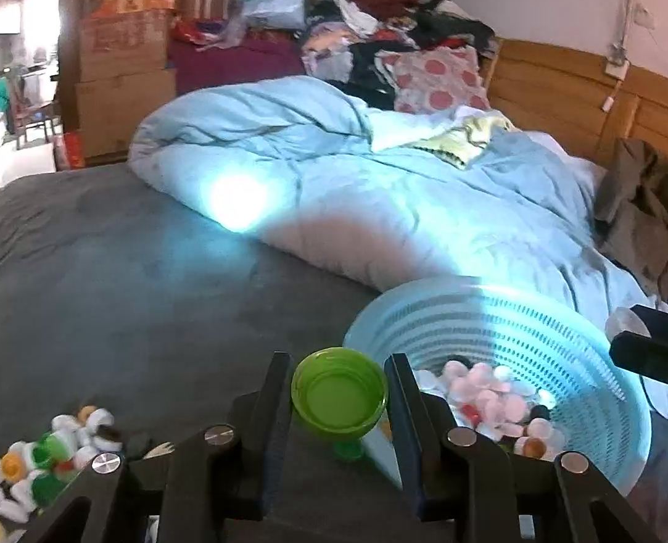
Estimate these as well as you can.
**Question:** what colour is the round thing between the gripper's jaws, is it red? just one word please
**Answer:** green

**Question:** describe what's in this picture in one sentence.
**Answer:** a gripper holds a round green cap over a bed with a grey cover, with a light blue basket of bottle caps, a loose pile of caps and a rumpled blue duvet around it.

**Question:** So which is further, the grey bedspread near 108,284 or the pale blue basket near 557,332?
**Answer:** the grey bedspread

**Question:** From the camera, how far is the spot at 273,100? Answer in centimetres.
**Answer:** 87.8 cm

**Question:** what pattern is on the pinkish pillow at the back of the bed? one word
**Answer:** dots

